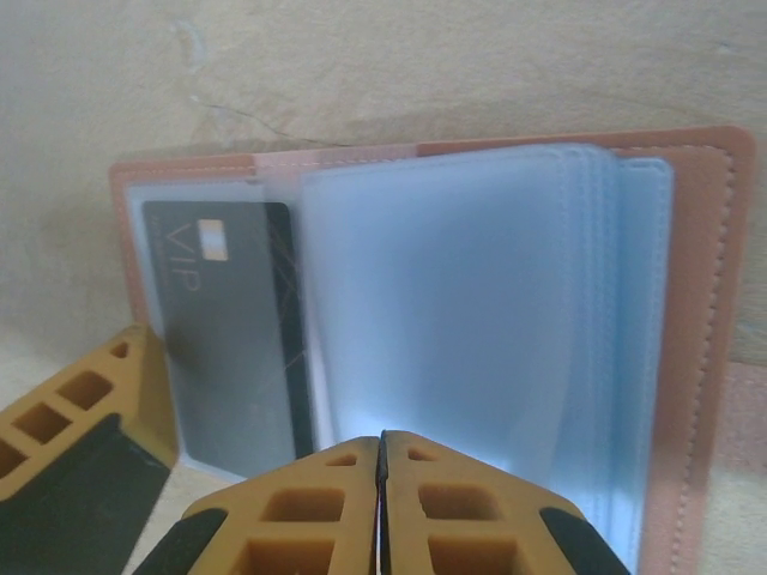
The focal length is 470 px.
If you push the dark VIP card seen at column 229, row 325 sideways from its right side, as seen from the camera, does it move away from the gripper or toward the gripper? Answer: away from the gripper
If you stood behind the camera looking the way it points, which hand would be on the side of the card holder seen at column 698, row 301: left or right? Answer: right
